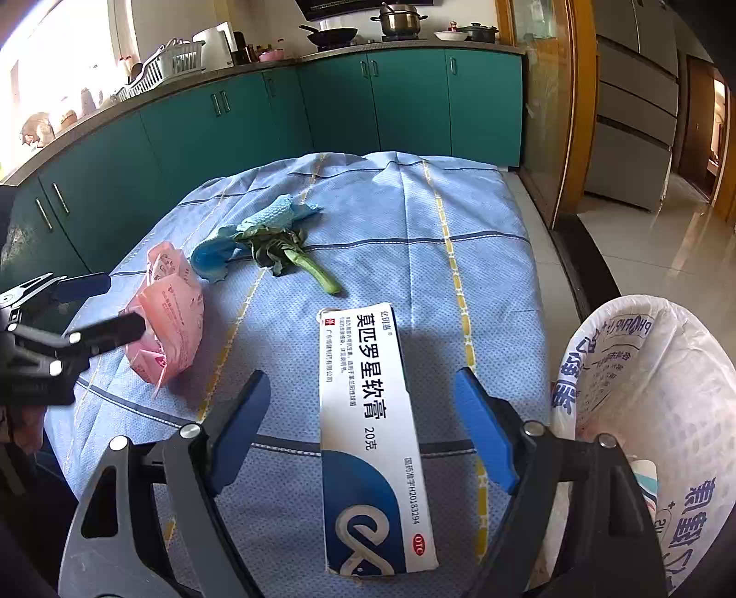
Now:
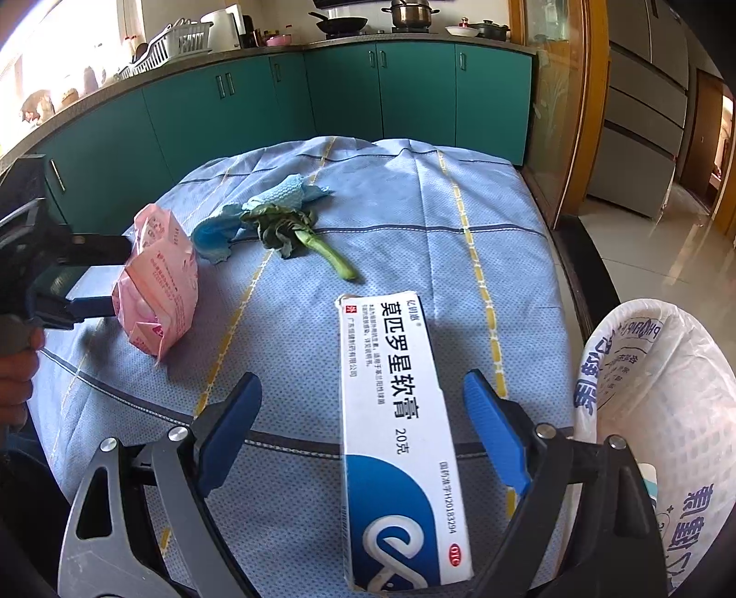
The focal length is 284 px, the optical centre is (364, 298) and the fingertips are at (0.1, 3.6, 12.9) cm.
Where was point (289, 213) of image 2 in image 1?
[279, 233]
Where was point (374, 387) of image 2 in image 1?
[347, 391]
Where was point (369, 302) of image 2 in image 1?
[346, 315]
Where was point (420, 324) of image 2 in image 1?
[391, 333]
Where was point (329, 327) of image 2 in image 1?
[314, 338]
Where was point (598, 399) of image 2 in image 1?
[588, 398]
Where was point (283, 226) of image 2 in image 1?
[273, 246]
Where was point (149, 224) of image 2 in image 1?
[161, 260]
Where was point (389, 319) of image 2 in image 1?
[363, 330]
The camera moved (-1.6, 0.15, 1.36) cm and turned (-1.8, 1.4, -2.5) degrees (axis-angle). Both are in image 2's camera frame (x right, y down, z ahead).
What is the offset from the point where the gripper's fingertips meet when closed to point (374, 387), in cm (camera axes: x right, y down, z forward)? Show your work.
Same point in image 1: (347, 391)
Lens distortion: small
Corrected for the turn = (347, 391) rotated by (1.8, -1.4, 2.5) degrees = (336, 380)
Shift in x = 336 - 374 = -38 px
Pixels from centre = 336 - 364 = -28 px
Depth = (focal length · move right - pixels from centre · move ahead) / shift = (284 · (-1.6) - (-28) · 1.36) / (-38) = (-454.4 - (-38.08)) / (-38) = -416.32 / (-38) = 11.0 cm
Right of the camera ≈ 0.4 cm
Down from the camera ≈ 3.6 cm
From the fingertips = (right, down, depth) - fingertips = (0.4, 3.6, 11.0) - (0.1, 3.6, 12.9) = (0.3, 0.0, -1.9) cm
Would the fingertips close on that exact spot? yes
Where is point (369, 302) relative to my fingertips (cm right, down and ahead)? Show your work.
Same point in image 1: (346, 315)
Lens distortion: small
Corrected for the turn = (346, 315) rotated by (1.8, -1.4, 2.5) degrees = (339, 305)
Shift in x = 339 - 369 = -30 px
Pixels from centre = 339 - 364 = -25 px
Depth = (focal length · move right - pixels from centre · move ahead) / shift = (284 · (-1.6) - (-25) · 1.36) / (-30) = (-454.4 - (-34)) / (-30) = -420.4 / (-30) = 14.0 cm
Right of the camera = (x - centre x) · depth / focal length = (369 - 364) · 14.0 / 284 = 0.2 cm
Down from the camera = (y - centre y) · depth / focal length = (302 - 298) · 14.0 / 284 = 0.2 cm
From the fingertips = (right, down, depth) - fingertips = (0.2, 0.2, 14.0) - (0.1, 3.6, 12.9) = (0.1, -3.4, 1.1) cm
Would the fingertips close on that exact spot? no
